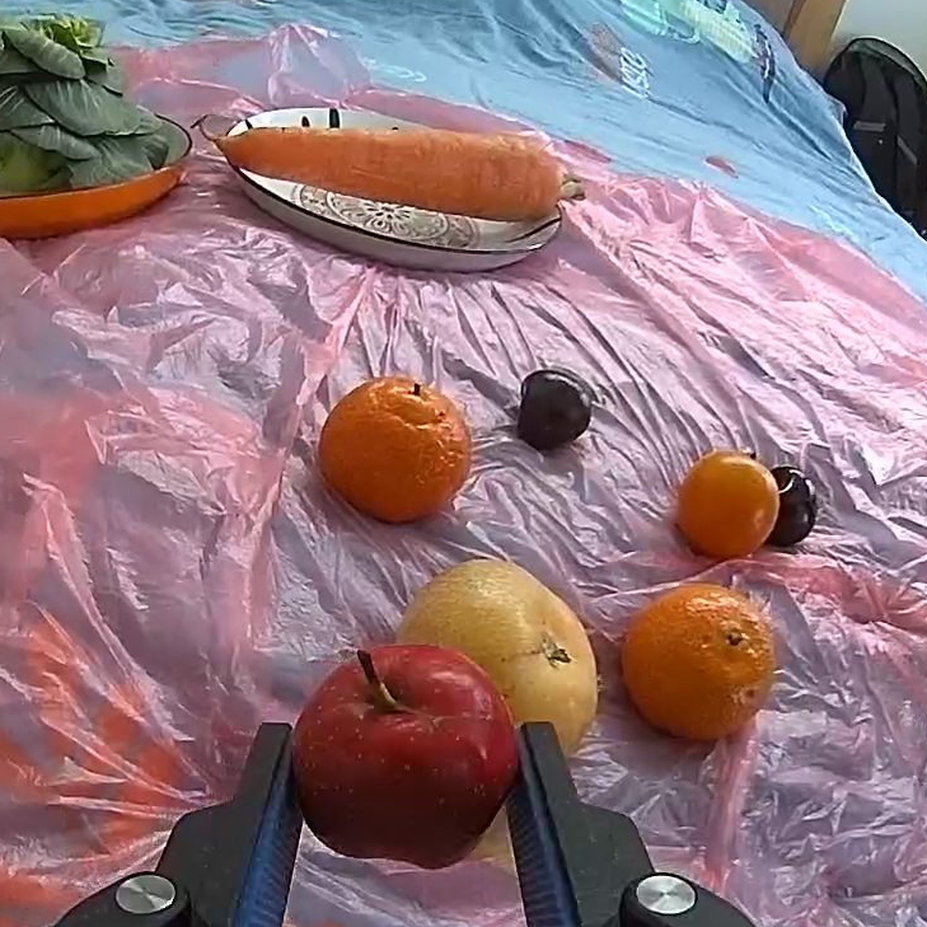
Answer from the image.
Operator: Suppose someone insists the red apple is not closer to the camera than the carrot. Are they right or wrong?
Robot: wrong
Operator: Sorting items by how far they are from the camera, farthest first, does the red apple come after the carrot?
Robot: yes
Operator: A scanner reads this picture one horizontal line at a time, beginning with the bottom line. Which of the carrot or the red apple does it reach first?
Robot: the red apple
